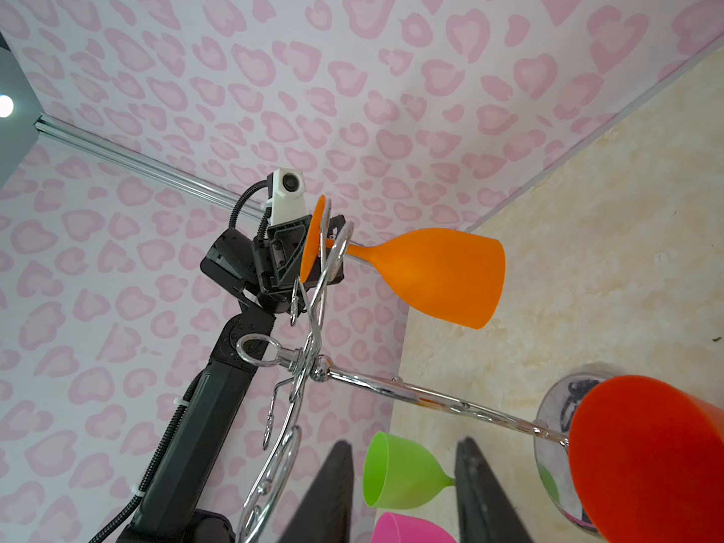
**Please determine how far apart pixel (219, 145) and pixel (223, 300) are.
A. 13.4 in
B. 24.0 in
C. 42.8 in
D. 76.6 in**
A

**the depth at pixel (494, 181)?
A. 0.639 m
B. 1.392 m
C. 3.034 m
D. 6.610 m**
A

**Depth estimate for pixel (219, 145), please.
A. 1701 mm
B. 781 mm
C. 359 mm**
B

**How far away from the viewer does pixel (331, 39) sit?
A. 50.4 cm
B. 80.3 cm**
A

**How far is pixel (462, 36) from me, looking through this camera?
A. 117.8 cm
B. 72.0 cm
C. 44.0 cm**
C

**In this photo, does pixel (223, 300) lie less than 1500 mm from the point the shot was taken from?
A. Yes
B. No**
A

